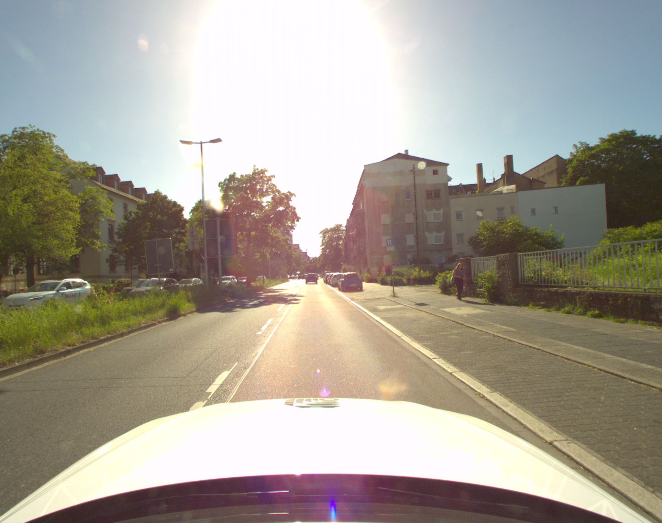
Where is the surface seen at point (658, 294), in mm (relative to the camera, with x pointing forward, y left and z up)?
(7550, -6855, -705)

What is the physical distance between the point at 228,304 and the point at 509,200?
5138cm

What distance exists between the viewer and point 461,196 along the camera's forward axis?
184ft

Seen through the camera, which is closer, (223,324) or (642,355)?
(642,355)

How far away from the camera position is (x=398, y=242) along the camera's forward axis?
2191 inches

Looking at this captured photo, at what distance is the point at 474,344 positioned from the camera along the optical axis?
6898 mm

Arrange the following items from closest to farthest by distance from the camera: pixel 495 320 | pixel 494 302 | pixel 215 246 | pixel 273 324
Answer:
1. pixel 495 320
2. pixel 273 324
3. pixel 494 302
4. pixel 215 246

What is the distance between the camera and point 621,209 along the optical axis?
53639 millimetres

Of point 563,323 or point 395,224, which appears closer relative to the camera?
point 563,323

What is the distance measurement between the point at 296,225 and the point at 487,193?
35.9m

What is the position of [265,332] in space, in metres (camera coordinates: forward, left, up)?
(8.38, 1.69, -1.80)

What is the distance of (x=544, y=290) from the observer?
1093 centimetres

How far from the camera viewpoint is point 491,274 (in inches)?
531

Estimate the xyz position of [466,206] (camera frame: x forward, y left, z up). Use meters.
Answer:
(55.66, -21.54, 8.69)

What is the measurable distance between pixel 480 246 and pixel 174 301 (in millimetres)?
27745

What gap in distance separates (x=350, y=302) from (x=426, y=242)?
135 ft

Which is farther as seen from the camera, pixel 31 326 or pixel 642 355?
pixel 31 326

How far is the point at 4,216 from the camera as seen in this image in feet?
75.0

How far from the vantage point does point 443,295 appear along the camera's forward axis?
17.5 meters

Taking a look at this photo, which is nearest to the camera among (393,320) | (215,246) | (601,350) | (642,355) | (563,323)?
(642,355)

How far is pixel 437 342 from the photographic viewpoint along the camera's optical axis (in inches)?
283

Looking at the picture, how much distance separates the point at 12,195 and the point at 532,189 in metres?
63.0

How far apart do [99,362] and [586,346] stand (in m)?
8.63
